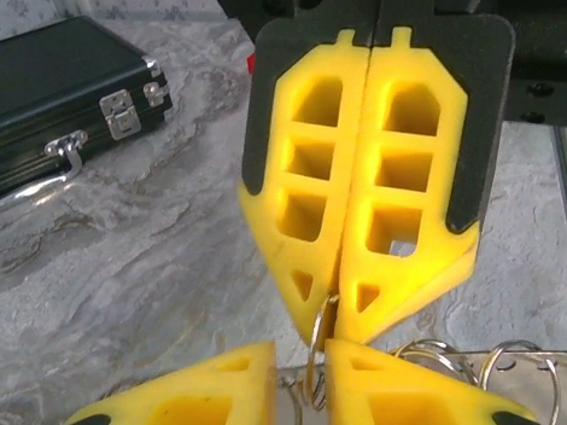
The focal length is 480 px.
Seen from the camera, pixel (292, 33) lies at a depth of 10.0 centimetres.
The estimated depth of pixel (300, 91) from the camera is 10.0 centimetres.
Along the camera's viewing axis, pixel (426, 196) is 9.0 centimetres out.
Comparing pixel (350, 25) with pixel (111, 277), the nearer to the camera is pixel (350, 25).
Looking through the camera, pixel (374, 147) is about 9.3 centimetres away.
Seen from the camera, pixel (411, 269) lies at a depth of 9.1 centimetres.
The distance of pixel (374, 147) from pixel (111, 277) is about 27.4 centimetres.
